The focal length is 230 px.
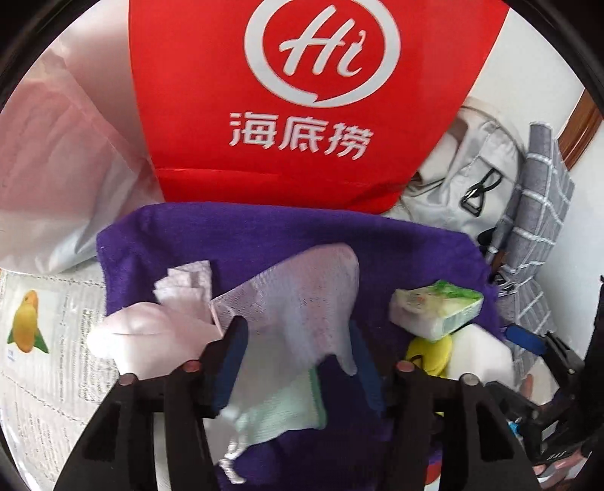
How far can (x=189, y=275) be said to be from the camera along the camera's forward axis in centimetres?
14.6

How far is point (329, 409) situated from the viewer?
139 millimetres

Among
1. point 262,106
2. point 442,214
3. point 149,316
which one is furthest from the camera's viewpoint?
point 442,214

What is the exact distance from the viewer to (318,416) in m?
0.129

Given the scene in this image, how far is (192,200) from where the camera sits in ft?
0.593

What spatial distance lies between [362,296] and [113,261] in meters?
0.192

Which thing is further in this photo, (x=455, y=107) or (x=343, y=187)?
(x=343, y=187)

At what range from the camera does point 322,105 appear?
11.8 cm

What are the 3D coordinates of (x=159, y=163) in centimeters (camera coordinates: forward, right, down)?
(14.5, -10.7, -7.7)

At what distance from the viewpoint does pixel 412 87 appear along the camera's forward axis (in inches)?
4.05

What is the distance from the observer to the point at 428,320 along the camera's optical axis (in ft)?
0.468

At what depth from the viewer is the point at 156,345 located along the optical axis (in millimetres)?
86

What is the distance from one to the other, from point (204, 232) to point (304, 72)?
0.419ft

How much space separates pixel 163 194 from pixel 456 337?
0.275 m

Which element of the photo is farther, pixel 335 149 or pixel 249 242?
pixel 249 242

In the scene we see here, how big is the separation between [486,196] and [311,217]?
0.209m

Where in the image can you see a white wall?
(528, 75)

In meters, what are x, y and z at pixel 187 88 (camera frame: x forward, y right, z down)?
(0.096, -0.065, -0.102)
